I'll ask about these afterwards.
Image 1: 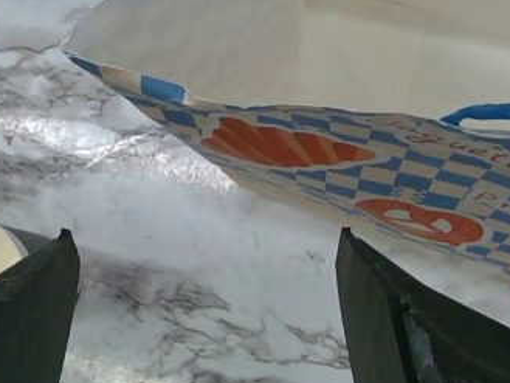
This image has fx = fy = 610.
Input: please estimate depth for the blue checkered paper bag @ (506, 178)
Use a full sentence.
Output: Measured from the camera, the blue checkered paper bag @ (506, 178) is 188 mm away.
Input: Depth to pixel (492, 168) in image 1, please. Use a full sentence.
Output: As far as I can tell, pixel (492, 168) in image 1 is 184 mm from the camera.
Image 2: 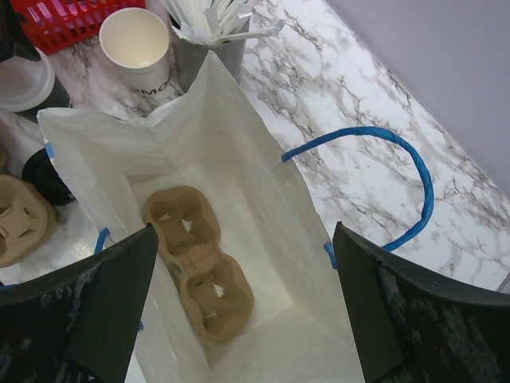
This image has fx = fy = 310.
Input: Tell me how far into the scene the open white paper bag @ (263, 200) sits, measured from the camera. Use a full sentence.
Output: Relative to the camera, the open white paper bag @ (263, 200) sits at a depth of 335 mm.
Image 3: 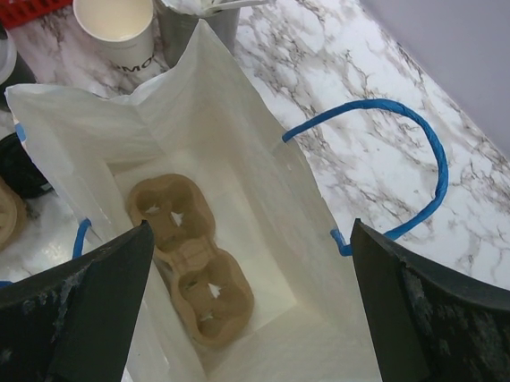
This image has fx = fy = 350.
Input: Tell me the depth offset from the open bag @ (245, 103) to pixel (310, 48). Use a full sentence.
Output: The depth offset of pixel (310, 48) relative to the open bag @ (245, 103) is 288 mm.
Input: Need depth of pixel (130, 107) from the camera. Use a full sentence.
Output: Pixel (130, 107) has a depth from the camera of 242 mm.
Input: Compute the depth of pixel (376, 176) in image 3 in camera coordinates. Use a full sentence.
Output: The estimated depth of pixel (376, 176) in image 3 from the camera is 542 mm.
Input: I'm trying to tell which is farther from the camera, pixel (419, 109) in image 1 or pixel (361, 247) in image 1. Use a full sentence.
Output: In terms of distance to the camera, between pixel (419, 109) in image 1 and pixel (361, 247) in image 1 the larger belongs to pixel (419, 109) in image 1.
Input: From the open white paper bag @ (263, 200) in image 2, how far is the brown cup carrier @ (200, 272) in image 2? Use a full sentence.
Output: The real-world distance between the open white paper bag @ (263, 200) in image 2 and the brown cup carrier @ (200, 272) in image 2 is approximately 158 mm.
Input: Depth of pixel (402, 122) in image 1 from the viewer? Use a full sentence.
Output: Measured from the camera, pixel (402, 122) in image 1 is 173 mm away.
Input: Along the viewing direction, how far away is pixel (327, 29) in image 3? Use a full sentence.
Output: From the lens, pixel (327, 29) in image 3 is about 570 mm away.
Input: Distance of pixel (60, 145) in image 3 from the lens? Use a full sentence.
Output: The distance from the camera to pixel (60, 145) in image 3 is 247 mm.
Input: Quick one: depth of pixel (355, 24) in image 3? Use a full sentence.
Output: Pixel (355, 24) in image 3 appears at a camera distance of 579 mm.
